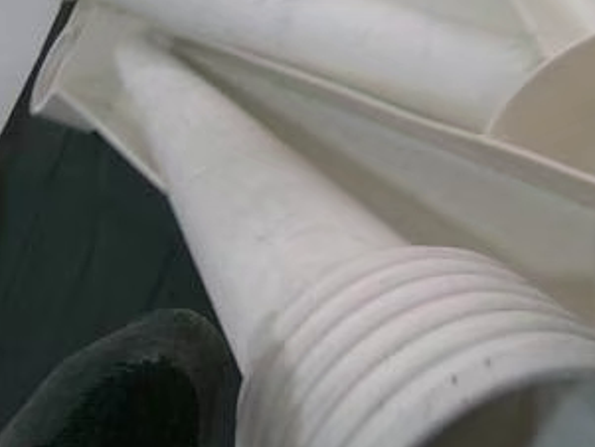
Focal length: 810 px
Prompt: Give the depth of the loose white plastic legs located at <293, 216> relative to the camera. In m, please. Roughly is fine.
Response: about 0.15 meters

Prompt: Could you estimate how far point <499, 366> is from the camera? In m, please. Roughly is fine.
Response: about 0.08 meters

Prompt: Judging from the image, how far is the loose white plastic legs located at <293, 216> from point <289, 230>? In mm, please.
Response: about 5 millimeters

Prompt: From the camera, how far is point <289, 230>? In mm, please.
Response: about 145 millimeters

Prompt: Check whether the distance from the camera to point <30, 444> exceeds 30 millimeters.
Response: yes

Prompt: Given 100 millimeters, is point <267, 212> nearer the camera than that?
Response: no

